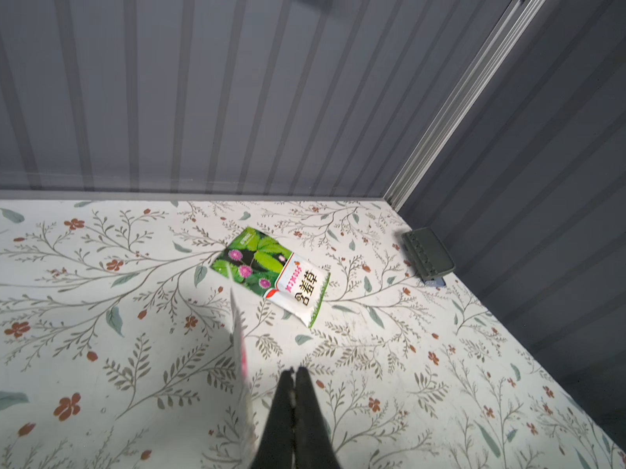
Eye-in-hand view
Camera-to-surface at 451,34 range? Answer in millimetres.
483mm.

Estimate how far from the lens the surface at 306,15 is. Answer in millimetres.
347mm.

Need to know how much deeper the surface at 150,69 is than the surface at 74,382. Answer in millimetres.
98mm.

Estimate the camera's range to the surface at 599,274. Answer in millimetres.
451mm.

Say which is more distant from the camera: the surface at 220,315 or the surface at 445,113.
The surface at 445,113.

